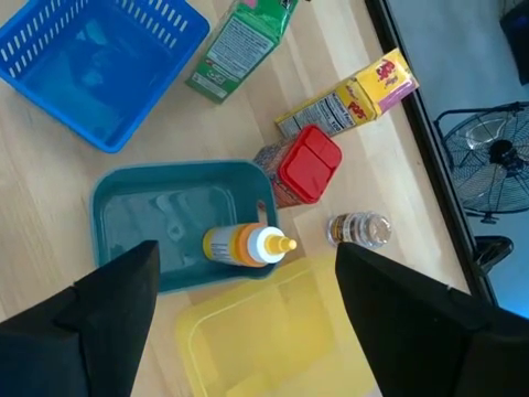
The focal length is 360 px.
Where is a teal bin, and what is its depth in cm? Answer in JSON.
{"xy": [162, 202], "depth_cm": 33.6}
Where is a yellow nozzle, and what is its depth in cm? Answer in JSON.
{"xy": [280, 244], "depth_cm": 25.7}
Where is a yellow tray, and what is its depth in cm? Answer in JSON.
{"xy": [268, 340], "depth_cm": 36.5}
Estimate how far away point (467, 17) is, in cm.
209.4
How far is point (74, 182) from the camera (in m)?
0.31
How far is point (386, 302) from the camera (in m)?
0.08
